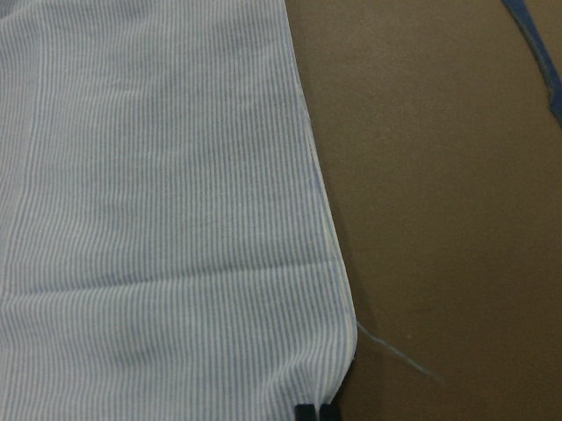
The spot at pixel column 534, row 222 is 0 cm above the table.
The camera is 17 cm above the table.
